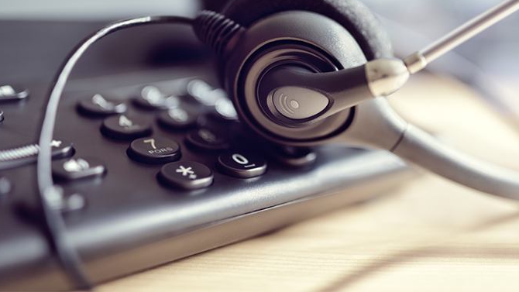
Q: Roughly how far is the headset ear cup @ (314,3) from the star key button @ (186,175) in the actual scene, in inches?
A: 2.6 in
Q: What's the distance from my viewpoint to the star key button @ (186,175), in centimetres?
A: 27.5 cm
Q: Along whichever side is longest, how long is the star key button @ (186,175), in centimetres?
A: 1.6 cm
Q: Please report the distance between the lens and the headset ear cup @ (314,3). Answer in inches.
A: 11.6 in
